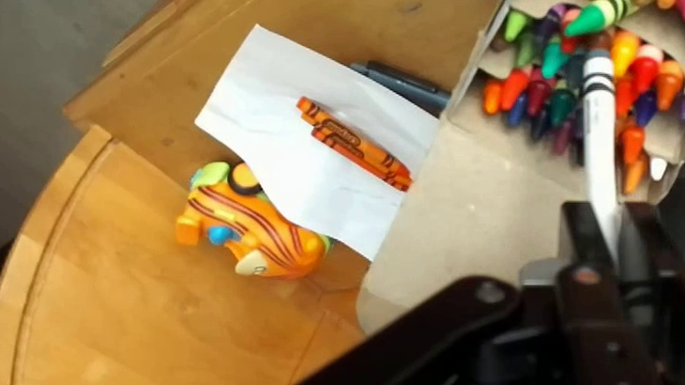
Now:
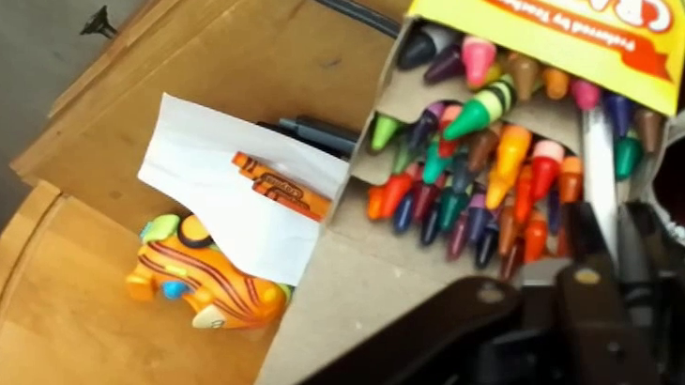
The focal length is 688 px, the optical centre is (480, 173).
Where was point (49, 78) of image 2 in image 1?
[66, 50]
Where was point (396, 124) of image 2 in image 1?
[526, 19]
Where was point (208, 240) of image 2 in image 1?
[257, 188]
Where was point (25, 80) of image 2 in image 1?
[43, 50]
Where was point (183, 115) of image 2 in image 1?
[264, 53]
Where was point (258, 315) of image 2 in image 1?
[299, 263]
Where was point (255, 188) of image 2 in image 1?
[314, 133]
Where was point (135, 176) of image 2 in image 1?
[192, 121]
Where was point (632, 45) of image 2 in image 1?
out of view
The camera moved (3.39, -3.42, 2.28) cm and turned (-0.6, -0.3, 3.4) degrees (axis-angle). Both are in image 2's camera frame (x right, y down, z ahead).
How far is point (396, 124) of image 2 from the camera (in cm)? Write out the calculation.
Match in image 1: (526, 19)
Lens distortion: small
Corrected for the turn = (526, 19) rotated by (0.6, 0.3, -3.4) degrees = (520, 9)
Shift in x = 520 - 396 = 124 px
Pixels from centre = 520 - 480 = 40 px
Depth = (focal length × move right - pixels from centre × move ahead) / shift = (688 × 3.39 - 40 × 2.28) / 124 = (2332.32 - 91.2) / 124 = 2241.12 / 124 = 18.1 cm
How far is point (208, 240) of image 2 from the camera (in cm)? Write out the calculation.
Match in image 1: (257, 188)
Lens distortion: small
Corrected for the turn = (257, 188) rotated by (0.6, 0.3, -3.4) degrees = (262, 194)
Shift in x = 262 - 208 = 54 px
Pixels from centre = 262 - 480 = -218 px
Depth = (focal length × move right - pixels from centre × move ahead) / shift = (688 × 3.39 - (-218) × 2.28) / 54 = (2332.32 - (-497.04)) / 54 = 2829.36 / 54 = 52.4 cm
